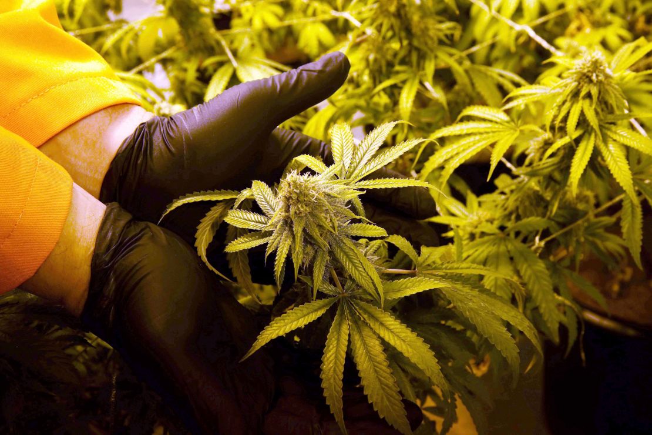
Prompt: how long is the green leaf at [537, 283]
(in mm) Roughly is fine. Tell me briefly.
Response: From one end to the other, the green leaf at [537, 283] is roughly 73mm.

